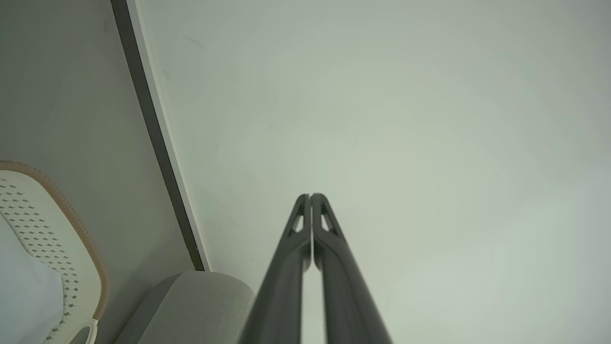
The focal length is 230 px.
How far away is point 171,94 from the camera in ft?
2.074

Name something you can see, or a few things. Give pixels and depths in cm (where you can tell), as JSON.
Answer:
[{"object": "seat", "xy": [201, 301], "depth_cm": 62.1}, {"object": "basket", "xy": [38, 224]}, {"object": "pale wall", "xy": [405, 119], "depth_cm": 64.1}]

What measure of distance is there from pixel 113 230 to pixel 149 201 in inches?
5.67

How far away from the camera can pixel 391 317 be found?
1072 millimetres

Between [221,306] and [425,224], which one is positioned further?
[425,224]

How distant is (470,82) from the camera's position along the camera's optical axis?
0.588 metres

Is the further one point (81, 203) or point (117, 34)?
point (117, 34)

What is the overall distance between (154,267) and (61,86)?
0.544 meters

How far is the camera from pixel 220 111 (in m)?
0.649

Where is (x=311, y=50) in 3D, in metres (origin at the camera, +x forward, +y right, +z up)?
(0.570, 0.015, 0.322)

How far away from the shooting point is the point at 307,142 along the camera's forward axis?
68.4 centimetres

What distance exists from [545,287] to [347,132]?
1151 mm

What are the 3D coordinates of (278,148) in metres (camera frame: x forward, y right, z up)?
(0.697, -0.083, 0.099)

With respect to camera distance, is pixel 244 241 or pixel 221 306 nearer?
pixel 221 306

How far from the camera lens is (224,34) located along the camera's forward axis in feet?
1.834

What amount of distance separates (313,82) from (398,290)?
35.34 inches

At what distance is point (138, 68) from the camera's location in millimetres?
597

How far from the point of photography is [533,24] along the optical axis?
1.695ft
